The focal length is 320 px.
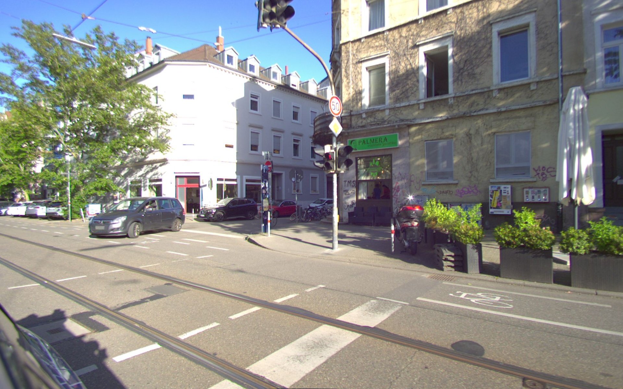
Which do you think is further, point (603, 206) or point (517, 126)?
point (517, 126)

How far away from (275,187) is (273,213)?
681cm

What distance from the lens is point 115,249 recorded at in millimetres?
9815

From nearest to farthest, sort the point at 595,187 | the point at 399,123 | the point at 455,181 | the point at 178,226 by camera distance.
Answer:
1. the point at 595,187
2. the point at 455,181
3. the point at 399,123
4. the point at 178,226

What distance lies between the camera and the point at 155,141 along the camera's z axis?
74.0 feet

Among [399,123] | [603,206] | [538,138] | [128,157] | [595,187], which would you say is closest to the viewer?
[595,187]

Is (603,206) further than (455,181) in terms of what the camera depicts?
No

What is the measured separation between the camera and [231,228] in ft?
56.1

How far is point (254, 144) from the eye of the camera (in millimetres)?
29608

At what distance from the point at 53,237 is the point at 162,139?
14.3m

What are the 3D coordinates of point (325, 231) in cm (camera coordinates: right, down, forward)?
(76, 150, 1307)

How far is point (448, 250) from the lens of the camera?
698 cm

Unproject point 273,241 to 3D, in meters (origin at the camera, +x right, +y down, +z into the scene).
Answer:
(-1.14, 1.63, 11.18)

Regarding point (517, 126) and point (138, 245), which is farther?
point (517, 126)

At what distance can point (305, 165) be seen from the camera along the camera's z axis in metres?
34.2

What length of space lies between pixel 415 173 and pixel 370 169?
2070 millimetres

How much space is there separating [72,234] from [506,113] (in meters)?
18.5

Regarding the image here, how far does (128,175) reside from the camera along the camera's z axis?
29917mm

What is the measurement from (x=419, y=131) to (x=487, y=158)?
2.84 meters

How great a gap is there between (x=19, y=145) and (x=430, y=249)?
1534 inches

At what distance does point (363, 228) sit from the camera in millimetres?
13354

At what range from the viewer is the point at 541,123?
36.7 ft

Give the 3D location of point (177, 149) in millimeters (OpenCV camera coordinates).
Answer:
(-10276, -3382, 25805)
